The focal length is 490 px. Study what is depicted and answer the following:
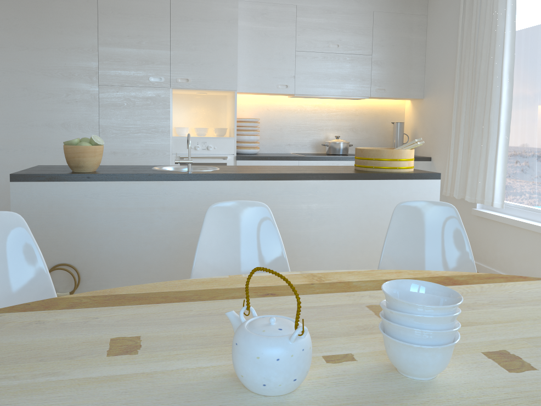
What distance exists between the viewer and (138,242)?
261 cm

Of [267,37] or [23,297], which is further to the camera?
[267,37]

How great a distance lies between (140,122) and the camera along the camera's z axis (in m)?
4.23

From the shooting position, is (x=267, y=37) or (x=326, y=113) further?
(x=326, y=113)

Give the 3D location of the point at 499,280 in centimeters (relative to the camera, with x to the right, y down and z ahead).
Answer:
(73, 25, 156)

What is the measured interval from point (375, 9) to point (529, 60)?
166 cm

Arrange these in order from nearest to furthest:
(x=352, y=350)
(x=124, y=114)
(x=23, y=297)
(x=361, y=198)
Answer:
(x=352, y=350), (x=23, y=297), (x=361, y=198), (x=124, y=114)

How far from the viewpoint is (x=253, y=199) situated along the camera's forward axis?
272 centimetres

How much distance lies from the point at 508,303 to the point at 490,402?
566 millimetres

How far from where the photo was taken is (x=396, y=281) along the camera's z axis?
102 cm

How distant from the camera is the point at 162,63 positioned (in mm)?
4202

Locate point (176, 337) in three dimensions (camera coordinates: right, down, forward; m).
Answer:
(-0.21, 0.30, 1.10)

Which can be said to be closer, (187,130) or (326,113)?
(187,130)

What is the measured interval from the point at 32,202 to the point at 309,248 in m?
1.50

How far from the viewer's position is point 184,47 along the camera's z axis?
422cm

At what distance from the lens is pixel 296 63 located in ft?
15.3

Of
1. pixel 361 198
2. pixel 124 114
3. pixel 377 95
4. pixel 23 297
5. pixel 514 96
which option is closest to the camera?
pixel 23 297

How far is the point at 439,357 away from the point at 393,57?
4.46 meters

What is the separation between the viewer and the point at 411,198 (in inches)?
115

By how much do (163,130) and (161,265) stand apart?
1.94m

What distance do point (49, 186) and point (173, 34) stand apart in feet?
7.30

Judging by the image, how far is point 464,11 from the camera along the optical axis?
422cm

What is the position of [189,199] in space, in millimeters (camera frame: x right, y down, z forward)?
(-438, -20, 2634)
